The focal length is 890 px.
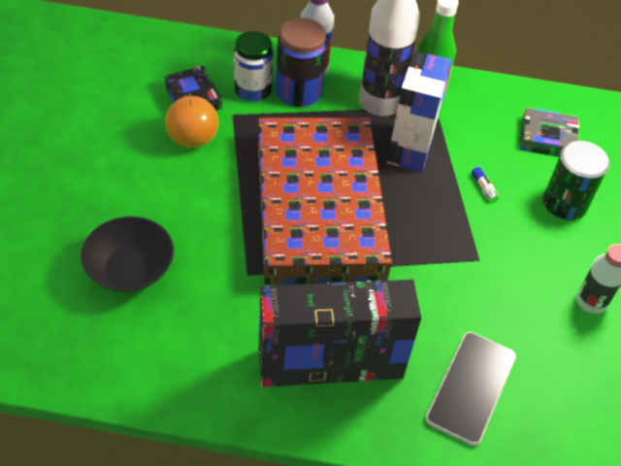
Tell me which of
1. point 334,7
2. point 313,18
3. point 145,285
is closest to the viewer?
point 145,285

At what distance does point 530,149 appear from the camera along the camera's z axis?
1.482 metres

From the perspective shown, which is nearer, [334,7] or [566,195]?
[566,195]

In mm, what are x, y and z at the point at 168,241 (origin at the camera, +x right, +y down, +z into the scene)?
(-206, 12, 1288)

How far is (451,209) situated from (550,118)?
26.0cm

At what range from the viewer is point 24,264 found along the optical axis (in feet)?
4.225

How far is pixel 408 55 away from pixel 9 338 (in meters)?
0.743

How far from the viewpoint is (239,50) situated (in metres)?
1.442

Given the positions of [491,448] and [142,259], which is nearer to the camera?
[491,448]

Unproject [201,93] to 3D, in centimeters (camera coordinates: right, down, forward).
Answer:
(-18.2, -23.3, 148.4)

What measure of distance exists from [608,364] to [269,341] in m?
0.495

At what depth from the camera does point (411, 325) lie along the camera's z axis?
1.101 meters

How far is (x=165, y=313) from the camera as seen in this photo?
49.31 inches

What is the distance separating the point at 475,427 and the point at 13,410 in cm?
60.7

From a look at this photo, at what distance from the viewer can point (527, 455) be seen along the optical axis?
3.788 ft

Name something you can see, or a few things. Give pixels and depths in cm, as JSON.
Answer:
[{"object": "box", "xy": [547, 131], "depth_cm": 148.2}]

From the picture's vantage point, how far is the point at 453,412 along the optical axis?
1177 mm

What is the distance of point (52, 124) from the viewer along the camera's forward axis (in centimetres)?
146.0
